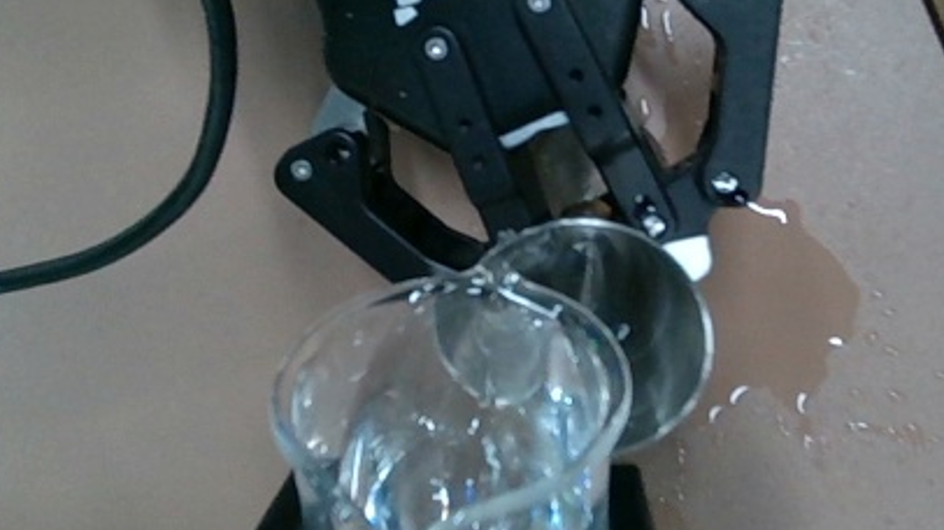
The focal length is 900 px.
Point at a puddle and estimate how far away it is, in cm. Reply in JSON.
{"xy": [796, 298], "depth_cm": 27.0}
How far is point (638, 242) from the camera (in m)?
0.16
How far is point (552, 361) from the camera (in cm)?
14.6
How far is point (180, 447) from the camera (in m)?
0.31
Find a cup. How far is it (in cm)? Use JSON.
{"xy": [635, 321], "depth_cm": 16.9}
